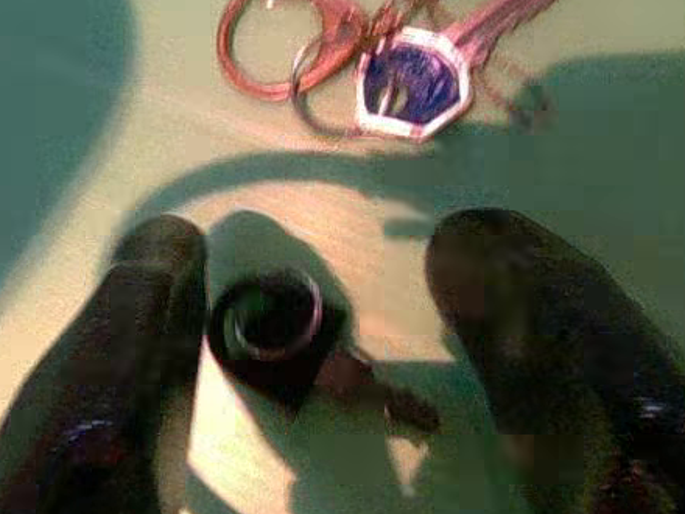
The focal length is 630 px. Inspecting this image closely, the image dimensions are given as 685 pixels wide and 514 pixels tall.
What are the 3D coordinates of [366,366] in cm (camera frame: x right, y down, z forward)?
(0.4, 2.0, 11.7)

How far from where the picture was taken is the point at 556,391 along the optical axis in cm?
7.4

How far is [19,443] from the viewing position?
0.200 ft

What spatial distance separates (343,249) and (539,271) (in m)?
0.045

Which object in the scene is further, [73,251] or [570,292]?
[73,251]

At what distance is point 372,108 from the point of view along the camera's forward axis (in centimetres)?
12.0

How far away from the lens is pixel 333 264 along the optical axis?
0.394 feet

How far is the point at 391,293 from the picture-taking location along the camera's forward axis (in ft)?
0.391

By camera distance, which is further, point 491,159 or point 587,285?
point 491,159

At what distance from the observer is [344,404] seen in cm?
11.7

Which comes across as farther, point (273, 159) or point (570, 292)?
point (273, 159)

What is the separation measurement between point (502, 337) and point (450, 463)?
36 mm

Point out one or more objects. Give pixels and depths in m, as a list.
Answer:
- small dark key (277,321): 0.117 m

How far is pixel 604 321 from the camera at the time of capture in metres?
0.073

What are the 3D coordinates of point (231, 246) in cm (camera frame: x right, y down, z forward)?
(-2.2, -0.2, 12.2)

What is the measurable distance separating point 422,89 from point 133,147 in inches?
2.32

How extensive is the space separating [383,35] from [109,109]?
0.190 ft

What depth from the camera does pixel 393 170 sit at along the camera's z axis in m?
0.121
